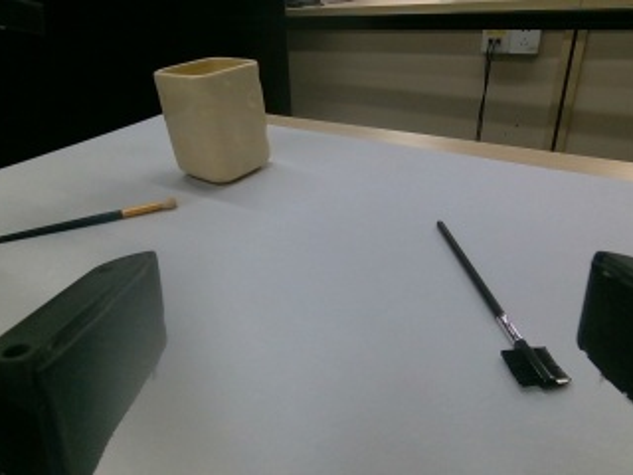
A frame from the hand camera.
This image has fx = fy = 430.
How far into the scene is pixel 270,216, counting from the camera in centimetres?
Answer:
around 38.1 cm
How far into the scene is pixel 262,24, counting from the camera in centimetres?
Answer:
around 130.3 cm
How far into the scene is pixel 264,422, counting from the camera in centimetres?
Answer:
around 20.5 cm
